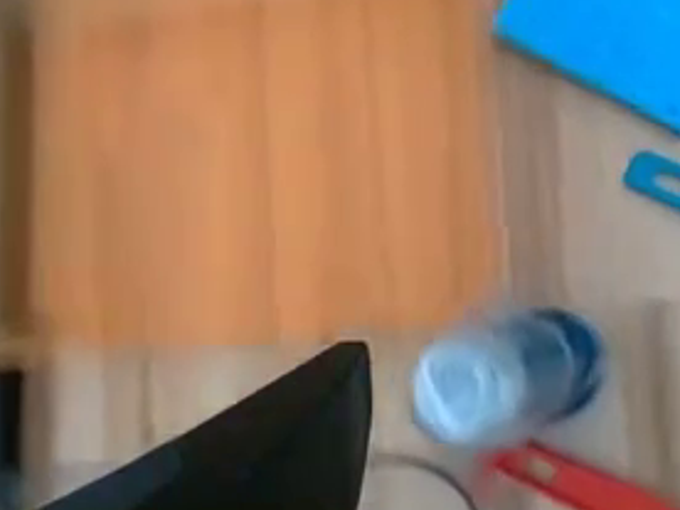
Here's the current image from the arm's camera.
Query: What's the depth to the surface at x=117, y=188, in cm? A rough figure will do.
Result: 43 cm
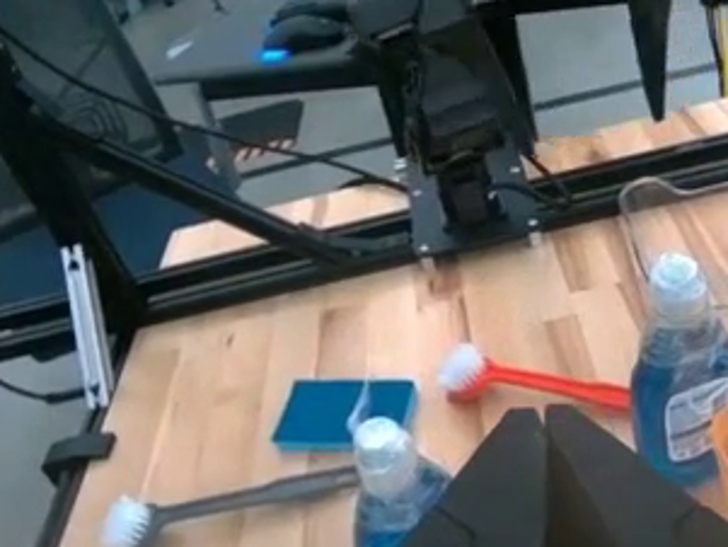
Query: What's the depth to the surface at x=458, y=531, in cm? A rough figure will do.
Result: 7 cm
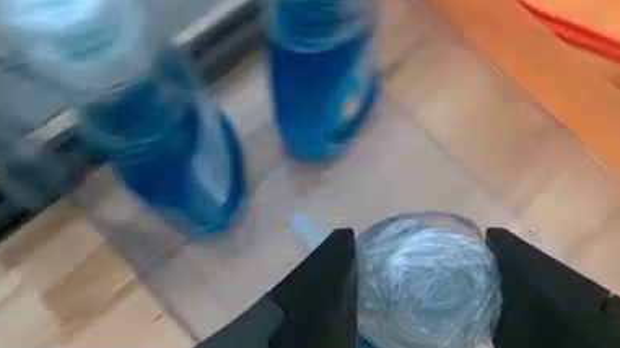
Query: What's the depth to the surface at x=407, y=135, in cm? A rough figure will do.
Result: 30 cm
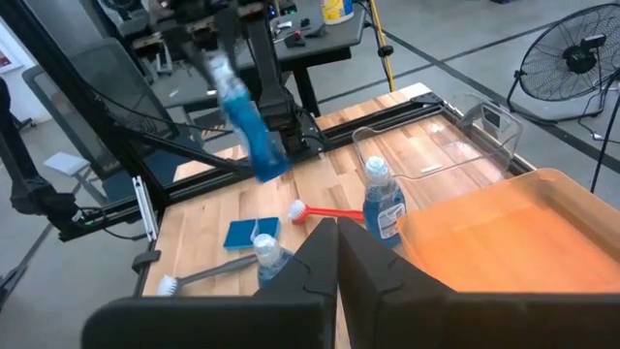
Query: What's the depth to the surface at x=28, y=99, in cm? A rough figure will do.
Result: 466 cm
